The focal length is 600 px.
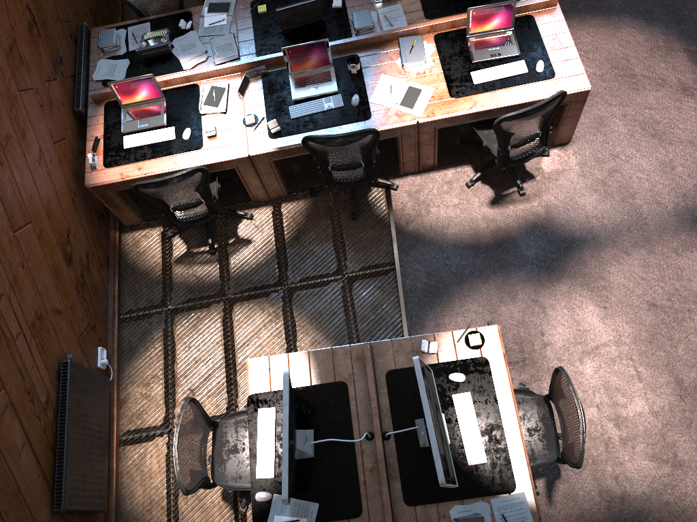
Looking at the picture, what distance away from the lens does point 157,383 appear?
16.2 feet

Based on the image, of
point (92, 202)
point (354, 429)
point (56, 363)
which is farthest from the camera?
point (92, 202)

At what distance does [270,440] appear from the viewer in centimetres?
390

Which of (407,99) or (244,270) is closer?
(407,99)

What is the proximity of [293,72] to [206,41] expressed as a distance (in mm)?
957

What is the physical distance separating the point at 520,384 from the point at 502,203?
1.57m

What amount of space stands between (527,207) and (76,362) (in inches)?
150

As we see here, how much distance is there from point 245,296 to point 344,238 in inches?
38.9

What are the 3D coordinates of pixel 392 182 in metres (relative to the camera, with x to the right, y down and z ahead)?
(0.39, -0.70, 5.34)

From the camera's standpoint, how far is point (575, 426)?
11.7ft

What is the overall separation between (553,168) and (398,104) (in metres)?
1.52

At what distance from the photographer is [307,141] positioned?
14.8 ft

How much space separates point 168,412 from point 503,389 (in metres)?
2.66

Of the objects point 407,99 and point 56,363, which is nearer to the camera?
point 56,363

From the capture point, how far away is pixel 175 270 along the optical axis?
534cm

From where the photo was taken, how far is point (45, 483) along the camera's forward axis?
12.7ft

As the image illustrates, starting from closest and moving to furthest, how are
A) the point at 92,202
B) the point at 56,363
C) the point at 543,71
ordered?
the point at 56,363
the point at 543,71
the point at 92,202

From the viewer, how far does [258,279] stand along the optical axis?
5.21 m

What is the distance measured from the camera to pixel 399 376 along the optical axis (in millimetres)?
3983

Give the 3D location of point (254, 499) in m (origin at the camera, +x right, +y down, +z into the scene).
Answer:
(-0.59, 1.50, 3.79)

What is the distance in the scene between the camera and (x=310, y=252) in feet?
17.2

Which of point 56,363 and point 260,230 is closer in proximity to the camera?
point 56,363

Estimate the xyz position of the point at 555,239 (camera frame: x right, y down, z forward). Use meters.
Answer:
(1.72, -0.18, 5.01)
